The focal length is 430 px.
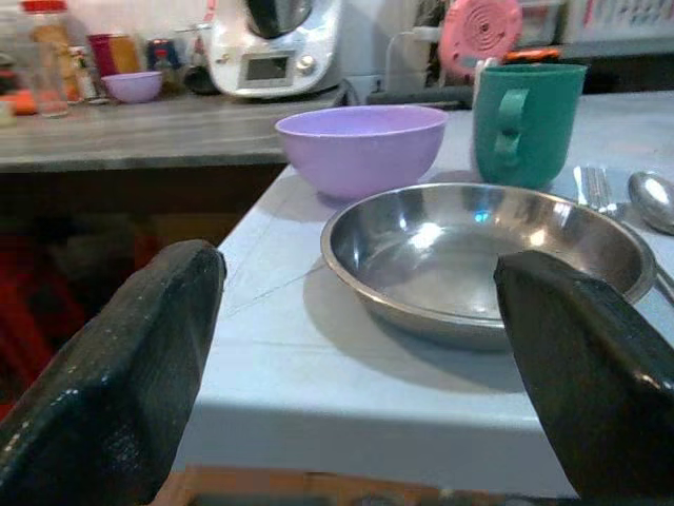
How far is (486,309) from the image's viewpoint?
21.9 cm

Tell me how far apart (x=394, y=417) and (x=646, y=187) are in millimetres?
260

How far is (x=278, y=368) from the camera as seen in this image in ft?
0.63

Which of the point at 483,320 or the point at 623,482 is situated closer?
the point at 623,482

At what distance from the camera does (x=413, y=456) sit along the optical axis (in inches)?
6.95

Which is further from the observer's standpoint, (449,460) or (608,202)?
(608,202)

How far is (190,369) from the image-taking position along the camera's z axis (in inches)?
3.12

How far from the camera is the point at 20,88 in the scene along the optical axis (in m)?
1.12

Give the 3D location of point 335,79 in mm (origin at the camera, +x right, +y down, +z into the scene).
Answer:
(-1, -383, 988)

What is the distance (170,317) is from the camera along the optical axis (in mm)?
70

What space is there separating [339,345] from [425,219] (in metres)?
0.12

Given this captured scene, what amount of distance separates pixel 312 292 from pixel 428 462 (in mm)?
107

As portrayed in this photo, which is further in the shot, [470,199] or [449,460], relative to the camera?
[470,199]

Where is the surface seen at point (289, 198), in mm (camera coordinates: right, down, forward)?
(-43, -43, 393)

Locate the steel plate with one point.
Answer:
[484, 254]

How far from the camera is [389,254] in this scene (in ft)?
0.86

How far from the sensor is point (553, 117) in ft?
1.03

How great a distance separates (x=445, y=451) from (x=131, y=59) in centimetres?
124.0
